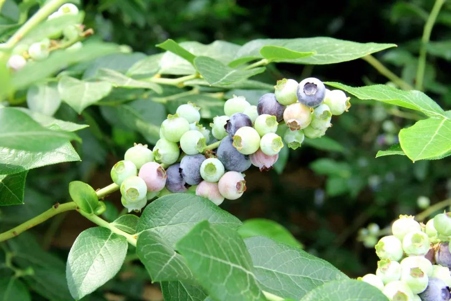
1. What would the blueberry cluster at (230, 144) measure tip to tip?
0.090 meters.
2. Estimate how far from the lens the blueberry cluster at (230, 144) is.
0.271 meters.
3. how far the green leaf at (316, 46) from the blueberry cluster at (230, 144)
0.088 meters.
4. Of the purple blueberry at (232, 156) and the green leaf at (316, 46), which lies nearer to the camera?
The purple blueberry.
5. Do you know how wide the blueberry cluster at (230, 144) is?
0.038 meters.
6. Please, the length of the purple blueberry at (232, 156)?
0.014 meters.
